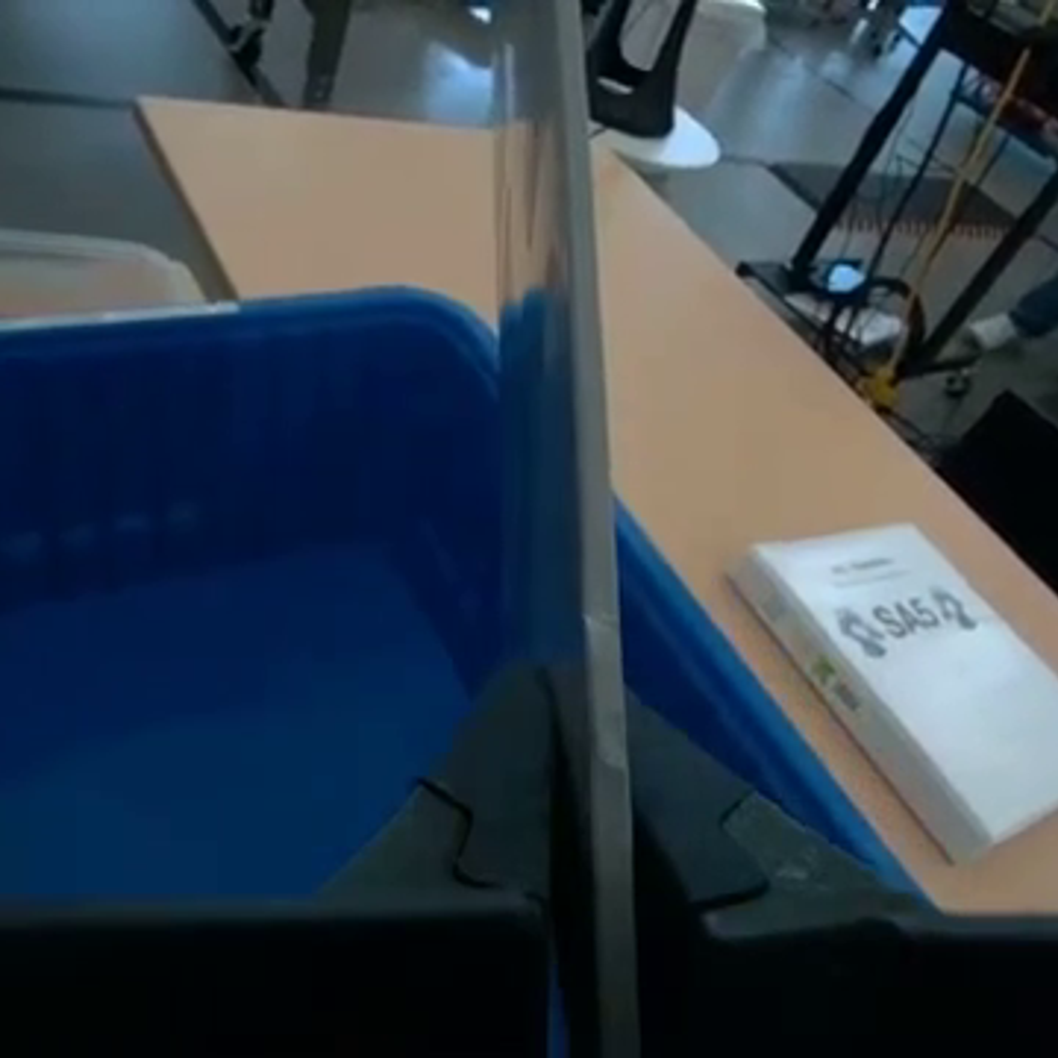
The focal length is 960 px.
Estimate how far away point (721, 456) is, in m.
0.98
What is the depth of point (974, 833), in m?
0.67
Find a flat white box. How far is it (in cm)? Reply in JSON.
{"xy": [930, 683], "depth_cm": 76.8}
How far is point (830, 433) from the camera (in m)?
1.09
